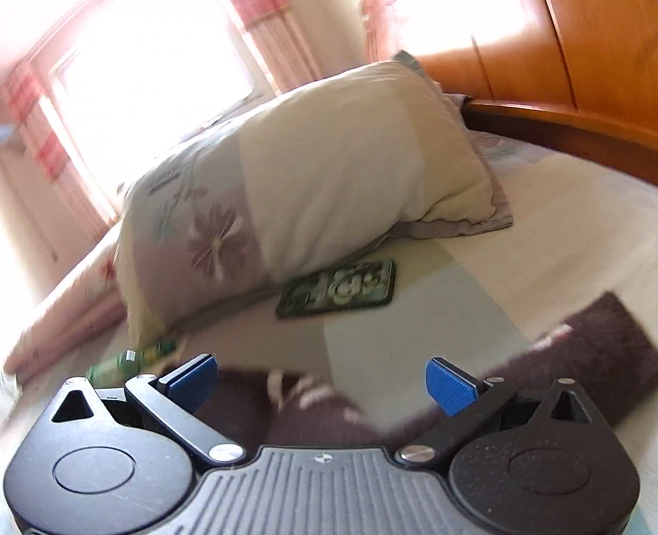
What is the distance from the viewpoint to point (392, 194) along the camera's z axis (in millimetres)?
389

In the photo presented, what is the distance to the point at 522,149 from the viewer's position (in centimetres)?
45.3

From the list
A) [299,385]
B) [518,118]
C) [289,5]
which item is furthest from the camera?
[289,5]

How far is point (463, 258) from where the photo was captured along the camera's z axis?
0.323 m

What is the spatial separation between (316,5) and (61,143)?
85.92 inches

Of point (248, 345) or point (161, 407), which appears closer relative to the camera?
point (161, 407)

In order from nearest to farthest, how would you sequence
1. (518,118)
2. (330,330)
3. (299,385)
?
(299,385), (330,330), (518,118)

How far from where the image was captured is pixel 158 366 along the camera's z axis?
0.419 m

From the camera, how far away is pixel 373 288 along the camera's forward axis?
34.7cm

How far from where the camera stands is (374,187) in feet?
1.272

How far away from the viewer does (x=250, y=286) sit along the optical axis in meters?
0.462

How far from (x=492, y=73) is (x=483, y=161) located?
12.96 inches

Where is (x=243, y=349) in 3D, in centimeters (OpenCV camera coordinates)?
(-10.3, 9.8, 37.0)

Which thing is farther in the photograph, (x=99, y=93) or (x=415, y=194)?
(x=99, y=93)

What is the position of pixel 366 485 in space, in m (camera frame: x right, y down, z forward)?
(0.006, 0.036, 0.045)

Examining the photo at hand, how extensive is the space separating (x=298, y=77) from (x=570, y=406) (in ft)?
7.664

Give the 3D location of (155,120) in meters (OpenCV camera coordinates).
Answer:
(-1.349, -1.171, 2.081)

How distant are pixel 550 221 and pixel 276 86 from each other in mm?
2162

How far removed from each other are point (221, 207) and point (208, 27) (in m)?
2.283

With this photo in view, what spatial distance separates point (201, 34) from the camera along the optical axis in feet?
5.892

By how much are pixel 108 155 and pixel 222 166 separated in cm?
251.3

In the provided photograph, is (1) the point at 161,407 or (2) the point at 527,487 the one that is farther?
(1) the point at 161,407

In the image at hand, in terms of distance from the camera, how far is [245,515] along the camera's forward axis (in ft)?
0.118
